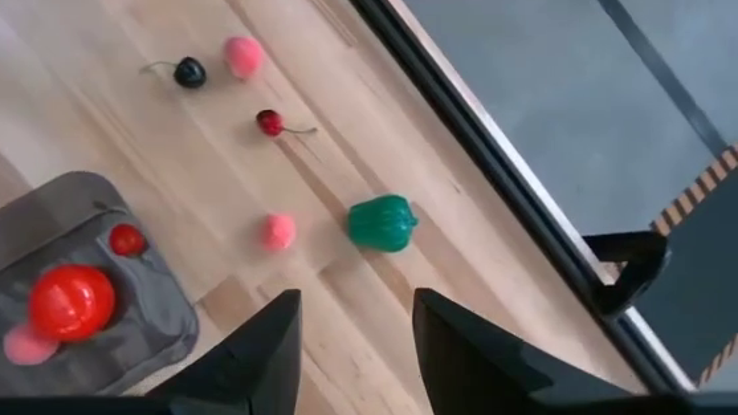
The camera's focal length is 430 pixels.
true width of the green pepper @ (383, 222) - 5.9 centimeters
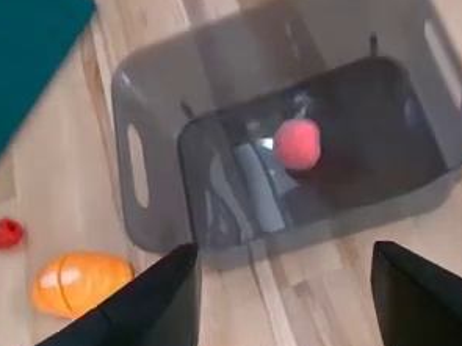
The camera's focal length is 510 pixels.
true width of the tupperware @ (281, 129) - 20.1 centimeters
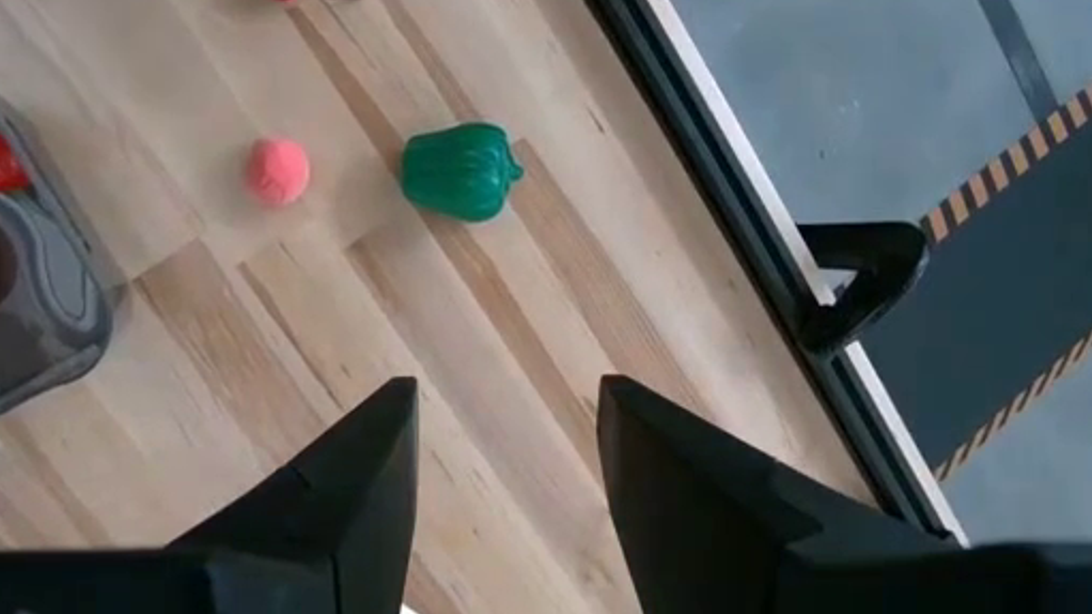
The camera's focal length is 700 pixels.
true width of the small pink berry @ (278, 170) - 2.9 centimeters
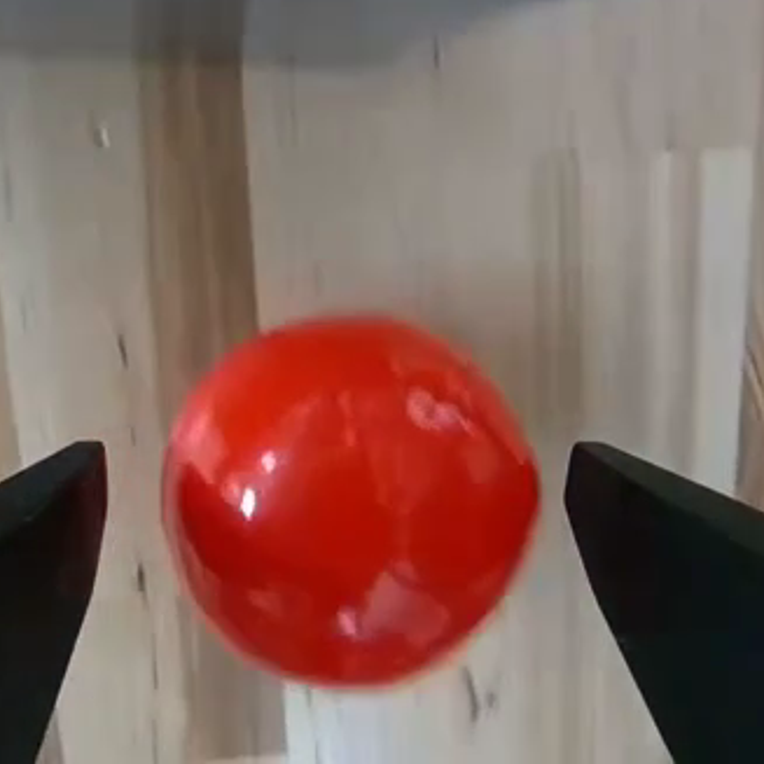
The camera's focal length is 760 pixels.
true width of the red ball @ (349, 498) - 5.1 centimeters
